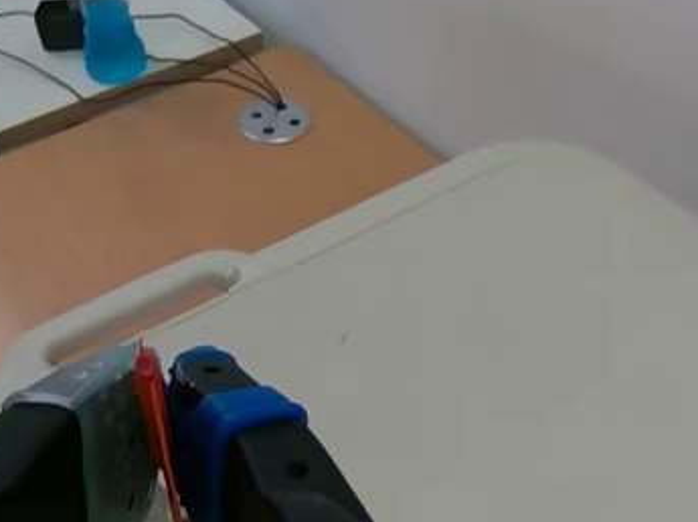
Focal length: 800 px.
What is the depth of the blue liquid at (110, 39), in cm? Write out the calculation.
True size ≈ 6.0 cm
Edges: (85, 39), (140, 39)
Size in pixels = 140 − 85 = 55 px
Distance from the camera = focal length × true size ÷ size in pixels = 800 × 6.0 ÷ 55 = 87.3 cm
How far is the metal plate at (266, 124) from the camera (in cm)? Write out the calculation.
True size ≈ 7.3 cm
Edges: (241, 123), (310, 123)
Size in pixels = 310 − 241 = 69 px
Distance from the camera = focal length × true size ÷ size in pixels = 800 × 7.3 ÷ 69 = 84.6 cm
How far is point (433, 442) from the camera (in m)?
0.34
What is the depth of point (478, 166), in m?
0.44
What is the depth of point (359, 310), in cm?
38.3
